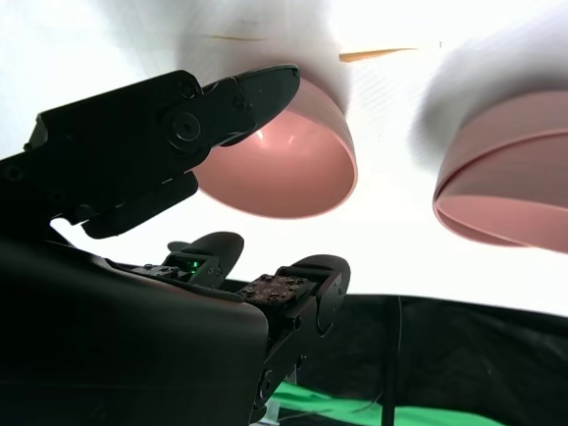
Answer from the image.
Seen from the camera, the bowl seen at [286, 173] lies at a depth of 12.4 inches.
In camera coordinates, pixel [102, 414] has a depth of 2.3 inches.
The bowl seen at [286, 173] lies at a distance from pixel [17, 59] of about 8.5 inches.
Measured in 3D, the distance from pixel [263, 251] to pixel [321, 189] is 7.7 inches.
